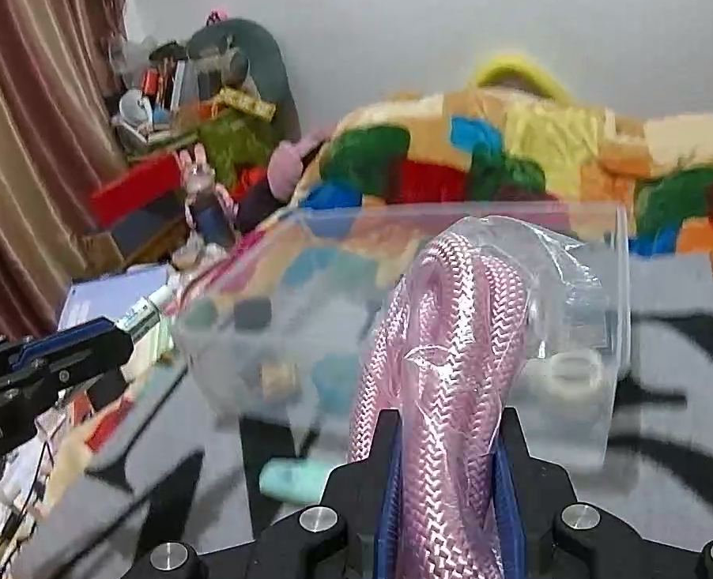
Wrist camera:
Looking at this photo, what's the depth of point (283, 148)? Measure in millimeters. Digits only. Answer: 1116
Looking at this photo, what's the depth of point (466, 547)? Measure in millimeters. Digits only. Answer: 83
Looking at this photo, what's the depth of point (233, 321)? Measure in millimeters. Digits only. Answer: 332
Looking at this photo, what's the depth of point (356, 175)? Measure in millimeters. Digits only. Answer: 787
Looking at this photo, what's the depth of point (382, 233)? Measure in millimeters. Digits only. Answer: 366
